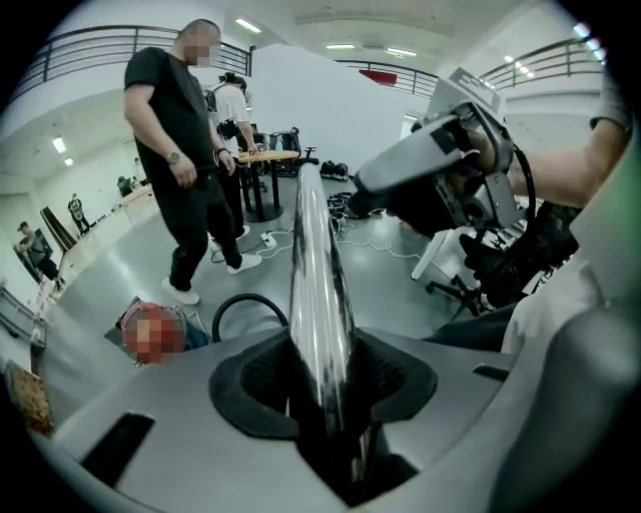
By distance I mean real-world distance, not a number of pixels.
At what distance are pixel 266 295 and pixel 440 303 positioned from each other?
1.381 meters

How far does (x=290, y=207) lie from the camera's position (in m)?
2.109

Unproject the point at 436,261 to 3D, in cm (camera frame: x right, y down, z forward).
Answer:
(126.6, 8.0, 143.0)

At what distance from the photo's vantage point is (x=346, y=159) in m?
3.338

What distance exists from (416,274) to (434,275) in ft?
0.982

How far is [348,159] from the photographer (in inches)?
130.99

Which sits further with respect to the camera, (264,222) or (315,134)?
(315,134)

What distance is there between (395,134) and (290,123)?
8.074 ft

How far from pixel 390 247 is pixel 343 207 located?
793 mm

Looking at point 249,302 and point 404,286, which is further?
point 404,286

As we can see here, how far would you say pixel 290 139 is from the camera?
2.823 m

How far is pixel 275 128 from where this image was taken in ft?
9.962

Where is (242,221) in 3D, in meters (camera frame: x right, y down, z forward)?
(-0.792, -0.324, 1.427)

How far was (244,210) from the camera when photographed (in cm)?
195.8

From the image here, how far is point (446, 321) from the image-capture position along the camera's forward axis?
915mm

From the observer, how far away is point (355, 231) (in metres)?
1.737

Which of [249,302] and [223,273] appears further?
[223,273]
